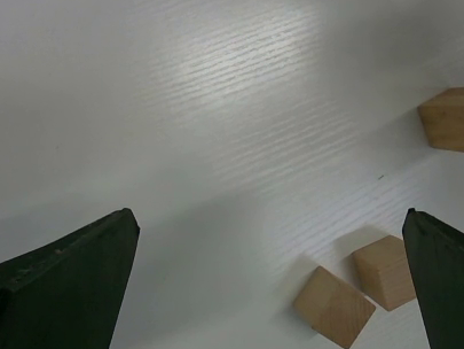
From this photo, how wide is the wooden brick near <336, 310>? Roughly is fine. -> About 0.04 m
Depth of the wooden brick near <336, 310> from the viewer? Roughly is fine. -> About 0.25 m
